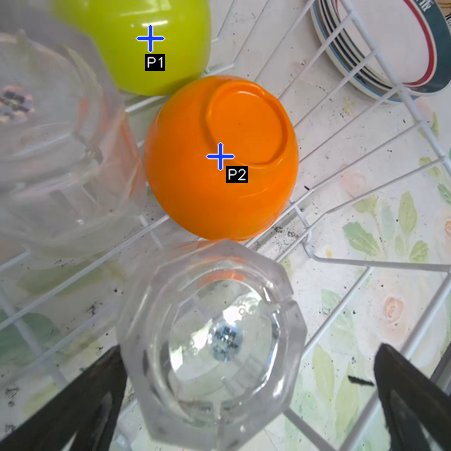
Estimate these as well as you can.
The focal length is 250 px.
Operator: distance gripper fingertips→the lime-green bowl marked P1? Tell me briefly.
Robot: 178 mm from the fingertips.
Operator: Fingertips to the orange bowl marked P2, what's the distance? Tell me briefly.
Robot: Roughly 98 mm.
